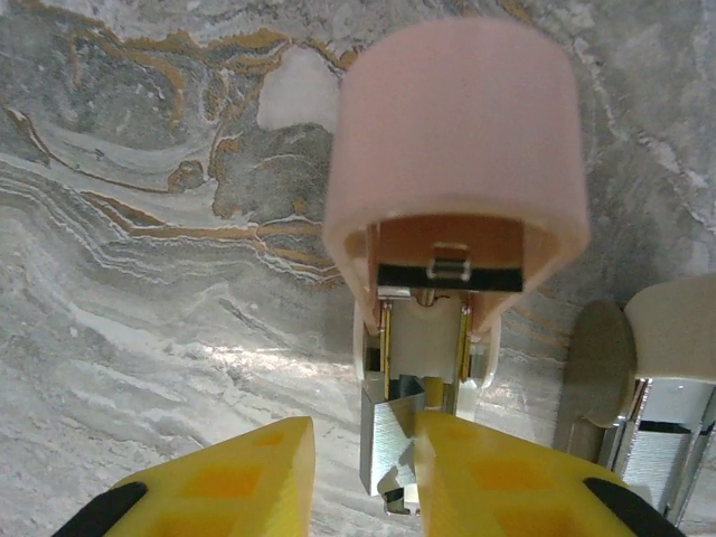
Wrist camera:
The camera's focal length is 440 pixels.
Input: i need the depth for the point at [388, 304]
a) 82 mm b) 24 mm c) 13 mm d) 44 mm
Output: a)
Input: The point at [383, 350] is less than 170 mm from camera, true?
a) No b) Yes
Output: b)
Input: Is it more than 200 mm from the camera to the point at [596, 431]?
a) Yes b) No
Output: b)
